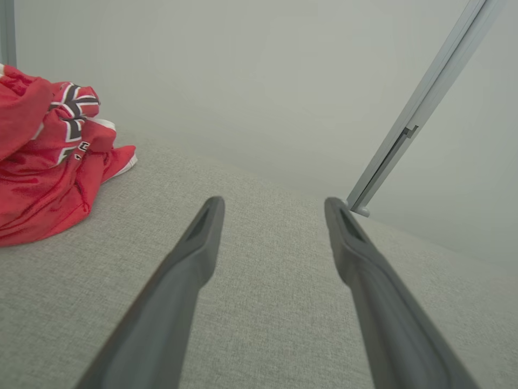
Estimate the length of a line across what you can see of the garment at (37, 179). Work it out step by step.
True span ~ 12.2 cm
Edge pixels: (37, 77), (37, 239)
Apparent span = 239 - 77 = 162 px
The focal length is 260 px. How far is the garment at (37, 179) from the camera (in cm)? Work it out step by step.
Depth = focal length * true span / apparent span = 260 * 12.2 / 162 = 19.6 cm
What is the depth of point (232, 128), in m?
0.686
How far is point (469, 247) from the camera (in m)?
0.798
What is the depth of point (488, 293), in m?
0.391
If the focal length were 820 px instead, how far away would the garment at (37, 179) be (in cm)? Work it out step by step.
Depth = focal length * true span / apparent span = 820 * 12.2 / 162 = 61.8 cm
